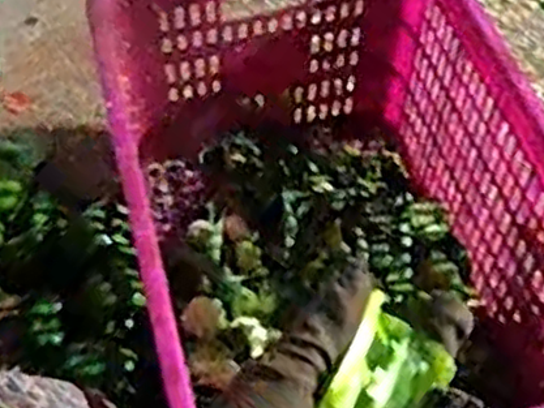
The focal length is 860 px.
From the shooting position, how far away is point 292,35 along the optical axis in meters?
0.967

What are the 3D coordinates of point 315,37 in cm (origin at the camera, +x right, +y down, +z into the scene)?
(5.0, -19.2, 98.1)

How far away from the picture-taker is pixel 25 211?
102.6cm

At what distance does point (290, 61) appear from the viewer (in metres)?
0.998

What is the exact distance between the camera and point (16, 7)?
1257 millimetres

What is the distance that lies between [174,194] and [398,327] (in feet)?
2.345

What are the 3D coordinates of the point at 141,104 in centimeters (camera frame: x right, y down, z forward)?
(-14.5, -11.1, 96.1)

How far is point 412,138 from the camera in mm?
1016

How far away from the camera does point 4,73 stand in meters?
1.192

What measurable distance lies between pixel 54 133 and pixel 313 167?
0.348 metres

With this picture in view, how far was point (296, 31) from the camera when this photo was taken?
0.962 metres

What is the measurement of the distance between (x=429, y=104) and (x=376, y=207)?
131mm

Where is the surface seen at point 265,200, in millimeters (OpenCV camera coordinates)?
(-7, -5, 994)

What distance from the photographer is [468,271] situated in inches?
36.64

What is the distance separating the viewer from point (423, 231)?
0.953 meters

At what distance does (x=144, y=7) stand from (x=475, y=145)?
0.364 m

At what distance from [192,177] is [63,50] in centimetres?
29.8

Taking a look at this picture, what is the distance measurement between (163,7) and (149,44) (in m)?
0.048
